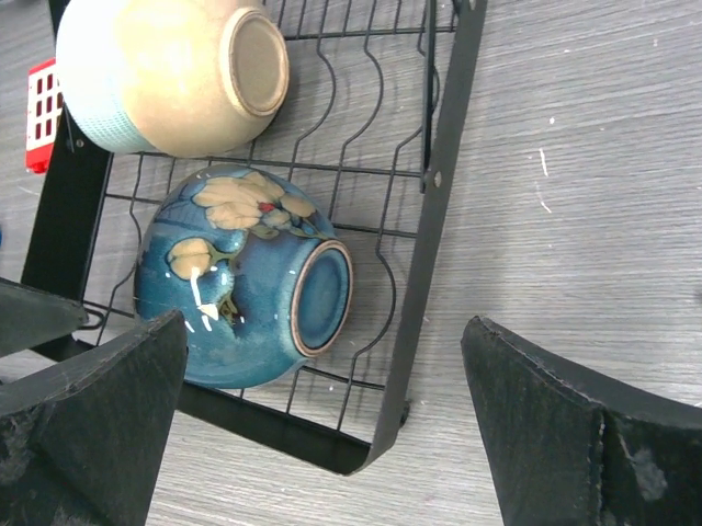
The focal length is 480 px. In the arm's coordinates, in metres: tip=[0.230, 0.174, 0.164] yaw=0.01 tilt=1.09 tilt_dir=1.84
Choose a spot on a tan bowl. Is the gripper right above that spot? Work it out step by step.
Tan bowl: at (204, 73)
Where the gripper would land: (440, 335)
Error right in the image ≈ -0.099 m
Error up in the image ≈ 0.139 m
Image right, in the arm's axes = (cos(yaw), sin(yaw)) = (cos(0.01), sin(0.01)) = (1.000, 0.010)
Image up, in the arm's axes = (-sin(yaw), cos(yaw)) = (-0.010, 1.000)
Move = error right × image right + error up × image up = -0.099 × (1.000, 0.010) + 0.139 × (-0.010, 1.000) = (-0.100, 0.138) m
Goal = tip + move = (0.230, 0.174) + (-0.100, 0.138) = (0.130, 0.312) m
Length of the move = √((-0.100)² + 0.138²) = 0.170 m
Lined up (within 0.02 m)? 0.170 ≥ 0.02, so no
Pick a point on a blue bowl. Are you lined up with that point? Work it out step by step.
Blue bowl: at (244, 260)
Where the gripper would land: (440, 335)
Error right in the image ≈ -0.056 m
Error up in the image ≈ 0.031 m
Image right, in the arm's axes = (cos(yaw), sin(yaw)) = (cos(0.01), sin(0.01)) = (1.000, 0.010)
Image up, in the arm's axes = (-sin(yaw), cos(yaw)) = (-0.010, 1.000)
Move = error right × image right + error up × image up = -0.056 × (1.000, 0.010) + 0.031 × (-0.010, 1.000) = (-0.056, 0.030) m
Goal = tip + move = (0.230, 0.174) + (-0.056, 0.030) = (0.174, 0.204) m
Length of the move = √((-0.056)² + 0.030²) = 0.064 m
Lined up (within 0.02 m)? 0.064 ≥ 0.02, so no
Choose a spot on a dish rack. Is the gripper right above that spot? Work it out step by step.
Dish rack: at (360, 141)
Where the gripper would land: (440, 335)
Error right in the image ≈ -0.048 m
Error up in the image ≈ 0.128 m
Image right, in the arm's axes = (cos(yaw), sin(yaw)) = (cos(0.01), sin(0.01)) = (1.000, 0.010)
Image up, in the arm's axes = (-sin(yaw), cos(yaw)) = (-0.010, 1.000)
Move = error right × image right + error up × image up = -0.048 × (1.000, 0.010) + 0.128 × (-0.010, 1.000) = (-0.049, 0.128) m
Goal = tip + move = (0.230, 0.174) + (-0.049, 0.128) = (0.181, 0.302) m
Length of the move = √((-0.049)² + 0.128²) = 0.137 m
Lined up (within 0.02 m)? 0.137 ≥ 0.02, so no
